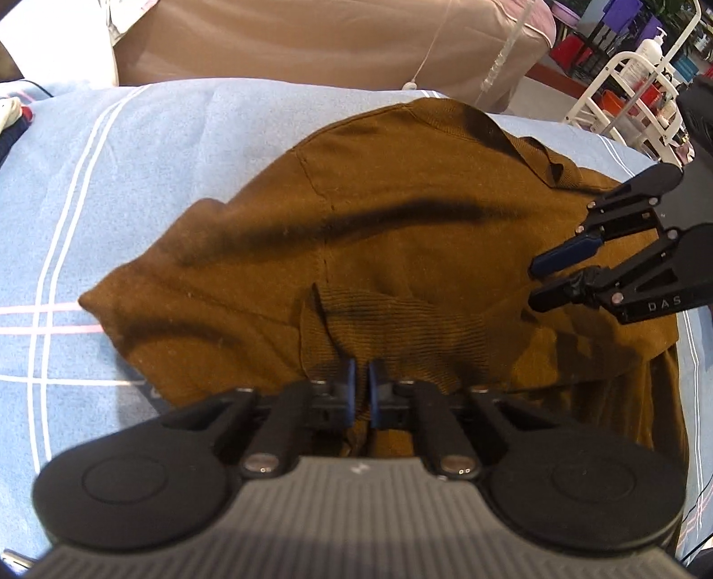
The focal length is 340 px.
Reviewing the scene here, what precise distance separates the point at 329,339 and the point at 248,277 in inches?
2.15

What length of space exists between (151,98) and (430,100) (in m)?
0.24

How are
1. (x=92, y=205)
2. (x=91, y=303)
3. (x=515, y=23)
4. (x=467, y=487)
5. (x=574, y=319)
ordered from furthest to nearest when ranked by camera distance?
(x=515, y=23)
(x=574, y=319)
(x=92, y=205)
(x=91, y=303)
(x=467, y=487)

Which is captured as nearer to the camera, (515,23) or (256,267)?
(256,267)

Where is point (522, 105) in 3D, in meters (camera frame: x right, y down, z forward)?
(0.965, -1.070, 1.523)

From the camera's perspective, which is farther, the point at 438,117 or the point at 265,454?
the point at 438,117

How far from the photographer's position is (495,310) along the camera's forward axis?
0.20 meters

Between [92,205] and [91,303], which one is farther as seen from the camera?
[92,205]

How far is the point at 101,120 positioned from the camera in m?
0.19

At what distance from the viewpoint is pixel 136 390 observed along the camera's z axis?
0.478 ft

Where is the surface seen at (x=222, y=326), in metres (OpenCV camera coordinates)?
(-0.062, 0.017, 0.144)

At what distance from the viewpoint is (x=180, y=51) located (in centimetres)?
64.8

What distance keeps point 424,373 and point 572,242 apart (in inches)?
5.25

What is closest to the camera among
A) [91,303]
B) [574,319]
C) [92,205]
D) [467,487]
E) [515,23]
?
[467,487]

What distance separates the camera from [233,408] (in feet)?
0.27

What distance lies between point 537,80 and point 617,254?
2365mm

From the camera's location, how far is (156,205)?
18.2cm

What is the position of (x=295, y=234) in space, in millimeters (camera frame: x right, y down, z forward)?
(-34, -31, 180)

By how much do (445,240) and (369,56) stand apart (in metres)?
0.87

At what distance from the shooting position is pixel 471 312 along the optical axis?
0.19m

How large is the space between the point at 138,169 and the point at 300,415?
21.3cm

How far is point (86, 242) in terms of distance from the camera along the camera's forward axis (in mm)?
162

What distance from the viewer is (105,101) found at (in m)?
0.20
